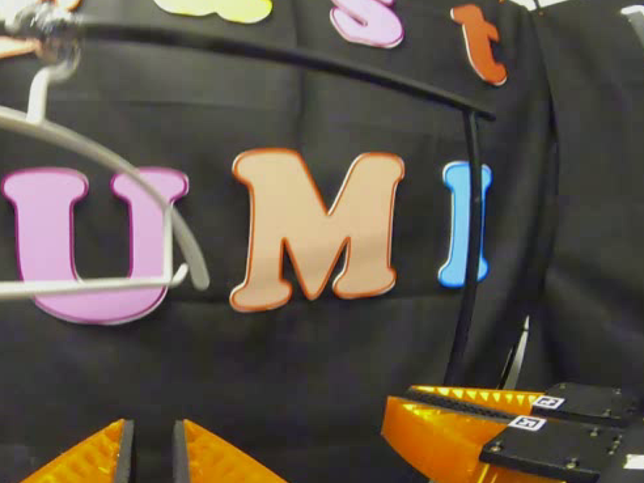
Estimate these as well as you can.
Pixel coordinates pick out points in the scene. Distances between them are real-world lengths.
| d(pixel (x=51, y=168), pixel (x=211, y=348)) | 38 centimetres. |
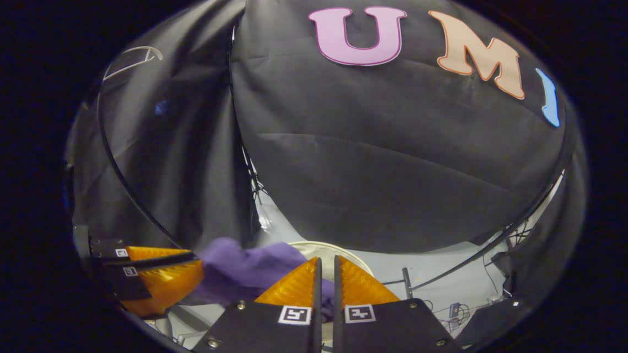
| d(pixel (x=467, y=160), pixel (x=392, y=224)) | 45 centimetres. |
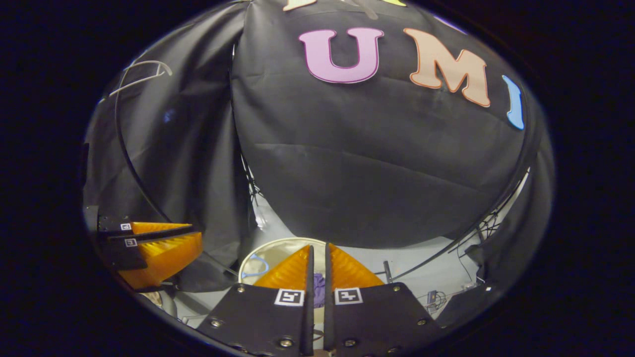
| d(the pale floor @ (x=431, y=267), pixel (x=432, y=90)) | 104 centimetres. |
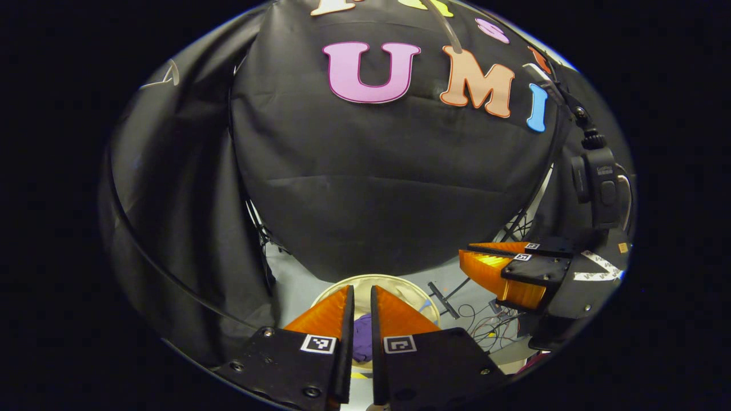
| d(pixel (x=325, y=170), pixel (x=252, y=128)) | 25 centimetres. |
